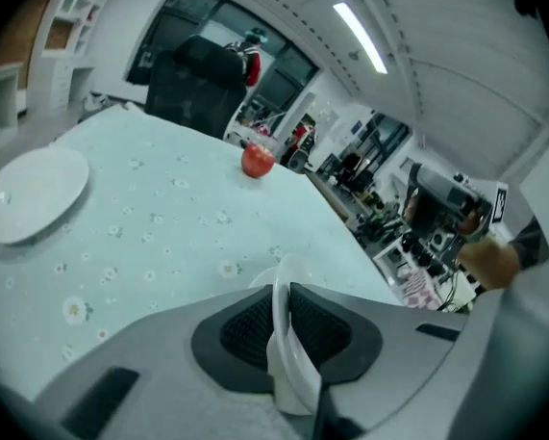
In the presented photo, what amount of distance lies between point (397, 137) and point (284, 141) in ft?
18.86

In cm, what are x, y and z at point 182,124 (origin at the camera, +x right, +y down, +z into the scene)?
(-47.0, -47.5, 58.3)

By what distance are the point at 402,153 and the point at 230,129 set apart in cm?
713.1

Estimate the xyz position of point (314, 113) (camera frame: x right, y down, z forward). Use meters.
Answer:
(0.865, -2.310, 2.636)

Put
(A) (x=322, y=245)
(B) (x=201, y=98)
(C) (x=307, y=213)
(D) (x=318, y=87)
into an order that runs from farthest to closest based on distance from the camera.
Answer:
(D) (x=318, y=87), (B) (x=201, y=98), (C) (x=307, y=213), (A) (x=322, y=245)

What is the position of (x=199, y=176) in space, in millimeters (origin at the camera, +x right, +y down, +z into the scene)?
(-133, -76, 236)

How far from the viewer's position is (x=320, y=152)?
3.45 m

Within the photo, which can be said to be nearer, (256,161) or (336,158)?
(256,161)

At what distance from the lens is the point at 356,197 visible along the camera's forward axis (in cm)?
506.7

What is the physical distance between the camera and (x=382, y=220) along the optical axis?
2.20 metres

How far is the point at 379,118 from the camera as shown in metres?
3.85

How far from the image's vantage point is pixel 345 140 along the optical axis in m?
3.90

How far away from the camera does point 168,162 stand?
8.34 inches

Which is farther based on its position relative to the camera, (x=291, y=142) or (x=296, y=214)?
(x=291, y=142)

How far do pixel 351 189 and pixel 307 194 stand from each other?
5023 mm

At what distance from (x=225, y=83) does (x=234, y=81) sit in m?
0.05

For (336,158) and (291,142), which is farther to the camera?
(336,158)

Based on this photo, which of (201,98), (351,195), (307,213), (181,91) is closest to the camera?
(307,213)

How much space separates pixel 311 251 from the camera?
273mm

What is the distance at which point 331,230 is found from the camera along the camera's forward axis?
1.280 ft

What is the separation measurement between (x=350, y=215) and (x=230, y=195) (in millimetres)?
3373

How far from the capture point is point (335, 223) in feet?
1.46

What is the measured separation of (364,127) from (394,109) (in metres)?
2.12
